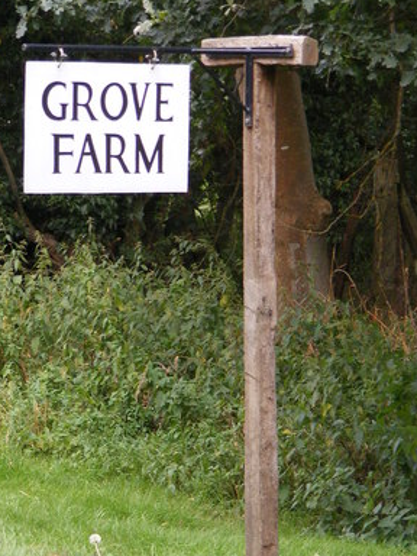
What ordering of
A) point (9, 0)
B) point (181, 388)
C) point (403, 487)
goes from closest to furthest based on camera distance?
point (403, 487) → point (181, 388) → point (9, 0)

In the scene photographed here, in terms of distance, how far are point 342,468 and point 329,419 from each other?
2.47ft

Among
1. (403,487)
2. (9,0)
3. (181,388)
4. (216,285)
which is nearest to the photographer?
(403,487)

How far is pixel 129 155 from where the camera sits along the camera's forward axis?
39.5ft

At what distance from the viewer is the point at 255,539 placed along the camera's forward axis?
1232cm

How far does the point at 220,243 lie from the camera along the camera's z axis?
36988 mm

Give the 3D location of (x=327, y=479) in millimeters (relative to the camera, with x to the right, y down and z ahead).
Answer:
(788, 1333, 17383)

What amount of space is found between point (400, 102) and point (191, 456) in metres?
8.88

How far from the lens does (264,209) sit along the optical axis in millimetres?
12159

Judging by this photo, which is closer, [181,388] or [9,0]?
[181,388]

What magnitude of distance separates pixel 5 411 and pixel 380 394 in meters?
3.95

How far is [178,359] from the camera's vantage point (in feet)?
69.5

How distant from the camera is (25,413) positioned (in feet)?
66.0

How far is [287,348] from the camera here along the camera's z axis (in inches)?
781

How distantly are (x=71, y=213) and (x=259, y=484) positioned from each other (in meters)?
25.4

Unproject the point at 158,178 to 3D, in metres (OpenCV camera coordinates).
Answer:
(-0.23, -0.46, 12.14)

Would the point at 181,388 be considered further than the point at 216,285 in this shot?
No

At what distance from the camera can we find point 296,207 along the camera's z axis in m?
25.5

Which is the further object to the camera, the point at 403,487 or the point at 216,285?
the point at 216,285

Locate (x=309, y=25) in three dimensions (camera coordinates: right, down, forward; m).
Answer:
(0.62, -1.55, 16.27)

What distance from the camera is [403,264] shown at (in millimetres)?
31594

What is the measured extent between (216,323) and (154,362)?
4.27ft

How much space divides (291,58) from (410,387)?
16.9ft
